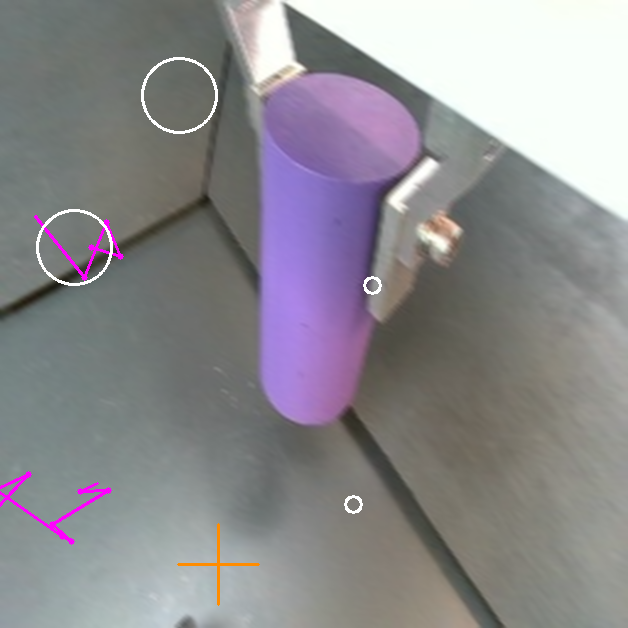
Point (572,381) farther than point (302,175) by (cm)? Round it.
by 7 cm
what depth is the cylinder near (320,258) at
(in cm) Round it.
Estimated at 13 cm.
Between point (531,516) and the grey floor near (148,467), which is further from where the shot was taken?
The grey floor near (148,467) is further.
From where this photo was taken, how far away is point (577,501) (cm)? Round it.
Approximately 18 cm.
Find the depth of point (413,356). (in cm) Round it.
About 22 cm.
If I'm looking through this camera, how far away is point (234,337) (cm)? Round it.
Roughly 27 cm from the viewpoint.
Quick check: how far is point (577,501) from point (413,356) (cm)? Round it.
Close to 9 cm.
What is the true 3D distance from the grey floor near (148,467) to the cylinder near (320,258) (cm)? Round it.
That's roughly 16 cm.
